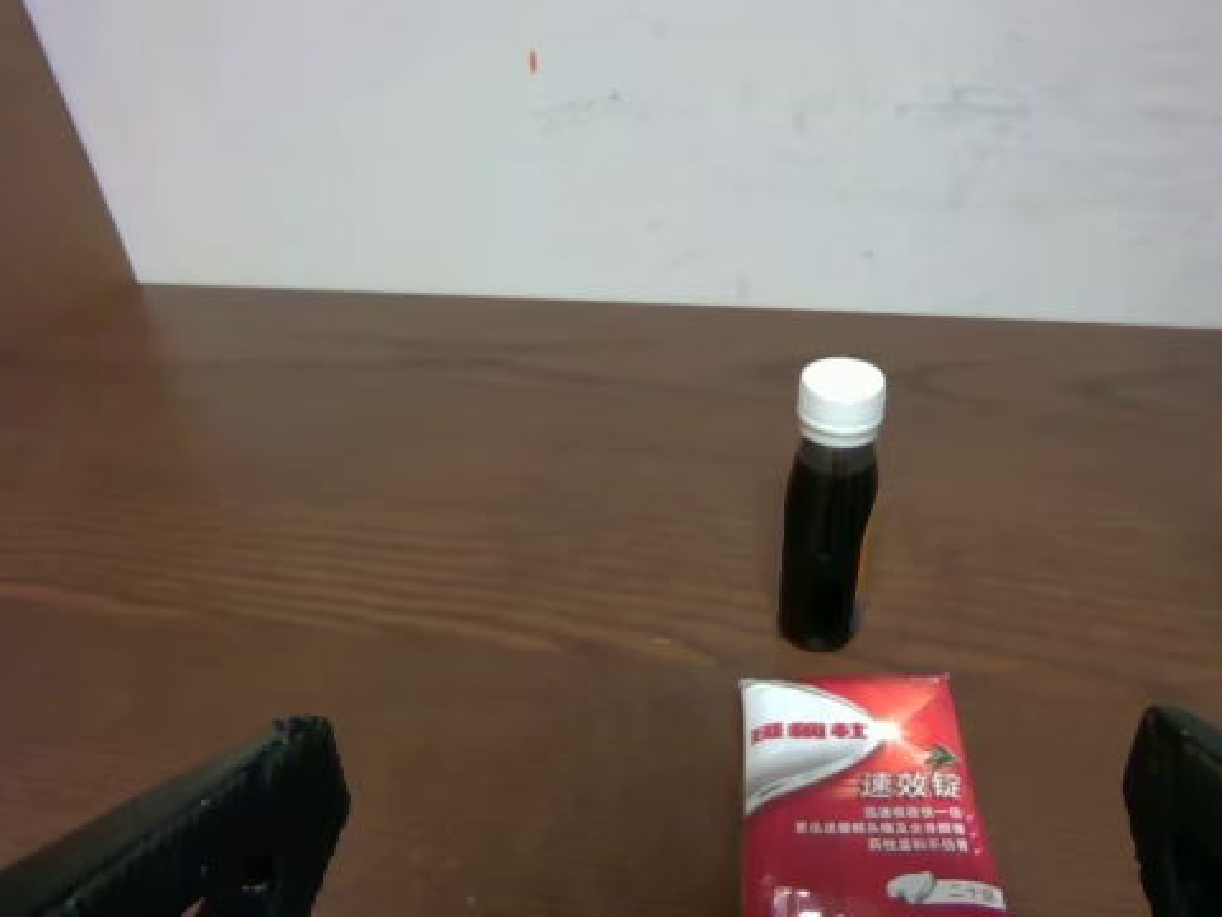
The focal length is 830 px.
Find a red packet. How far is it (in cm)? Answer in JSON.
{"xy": [866, 836], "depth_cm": 22.3}
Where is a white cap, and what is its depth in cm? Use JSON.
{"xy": [843, 383], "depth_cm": 28.1}
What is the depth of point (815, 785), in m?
0.238
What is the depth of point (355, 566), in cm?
37.5
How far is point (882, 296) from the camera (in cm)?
60.4
